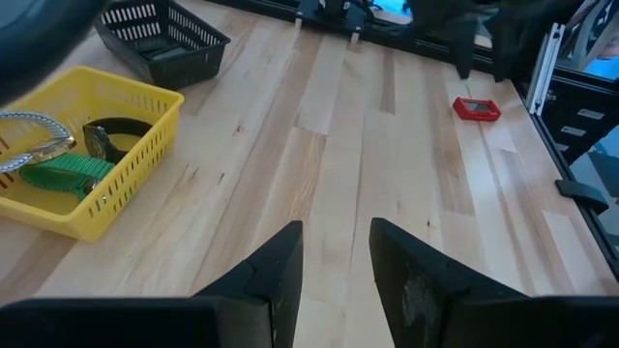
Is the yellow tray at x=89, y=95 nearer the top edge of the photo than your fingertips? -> yes
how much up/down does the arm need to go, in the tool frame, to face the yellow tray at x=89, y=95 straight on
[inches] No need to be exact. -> up: 1 inch
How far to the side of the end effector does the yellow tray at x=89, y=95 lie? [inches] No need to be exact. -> left: 9 inches
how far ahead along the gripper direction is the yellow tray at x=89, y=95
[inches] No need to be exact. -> 9 inches
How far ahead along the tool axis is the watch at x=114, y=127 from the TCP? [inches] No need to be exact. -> 8 inches
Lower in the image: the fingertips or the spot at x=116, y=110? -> the fingertips
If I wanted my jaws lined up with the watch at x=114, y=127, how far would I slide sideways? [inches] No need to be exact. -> left: 8 inches
